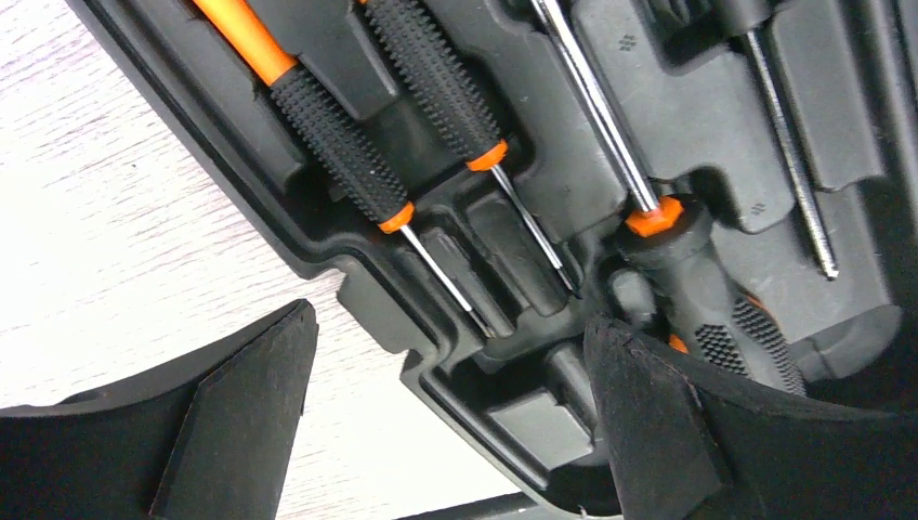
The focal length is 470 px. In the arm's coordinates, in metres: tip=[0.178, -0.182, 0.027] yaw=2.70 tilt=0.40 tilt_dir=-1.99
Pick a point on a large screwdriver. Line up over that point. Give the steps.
Large screwdriver: pixel (412, 38)
Where the gripper would land: (450, 286)
Gap right in the image ≈ -0.004 m
Gap up in the image ≈ 0.082 m
Image right, in the arm's axes = (cos(yaw), sin(yaw)) = (cos(2.70), sin(2.70)) = (-0.904, 0.427)
Image up, in the arm's axes = (-sin(yaw), cos(yaw)) = (-0.427, -0.904)
Move = gap right × image right + gap up × image up = -0.004 × (-0.904, 0.427) + 0.082 × (-0.427, -0.904) = (-0.031, -0.076) m
New position = tip + move = (0.178, -0.182) + (-0.031, -0.076) = (0.147, -0.258) m
Length of the move = √((-0.031)² + (-0.076)²) = 0.082 m
Already lined up (within 0.02 m)? 0.082 ≥ 0.02, so no
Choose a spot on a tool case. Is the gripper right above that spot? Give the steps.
Tool case: pixel (658, 54)
Where the gripper would land: (450, 286)
Gap right in the image ≈ 0.038 m
Gap up in the image ≈ 0.080 m
Image right, in the arm's axes = (cos(yaw), sin(yaw)) = (cos(2.70), sin(2.70)) = (-0.904, 0.427)
Image up, in the arm's axes = (-sin(yaw), cos(yaw)) = (-0.427, -0.904)
Move = gap right × image right + gap up × image up = 0.038 × (-0.904, 0.427) + 0.080 × (-0.427, -0.904) = (-0.069, -0.056) m
New position = tip + move = (0.178, -0.182) + (-0.069, -0.056) = (0.109, -0.238) m
Length of the move = √((-0.069)² + (-0.056)²) = 0.089 m
Lined up (within 0.02 m)? 0.089 ≥ 0.02, so no
